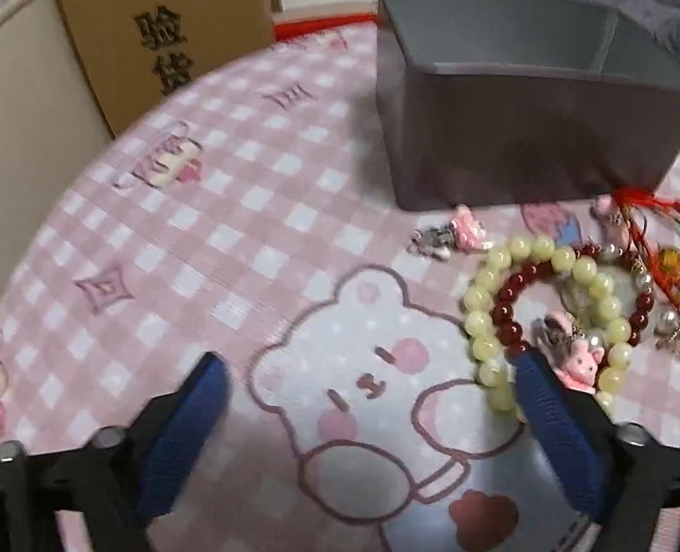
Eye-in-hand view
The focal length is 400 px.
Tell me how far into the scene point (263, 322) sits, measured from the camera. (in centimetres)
14.1 centimetres

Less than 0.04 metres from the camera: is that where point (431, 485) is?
No

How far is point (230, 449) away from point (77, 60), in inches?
37.9 inches

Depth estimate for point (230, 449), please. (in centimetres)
11.7 centimetres

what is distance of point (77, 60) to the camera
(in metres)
0.676 metres

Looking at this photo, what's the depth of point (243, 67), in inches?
9.3 inches

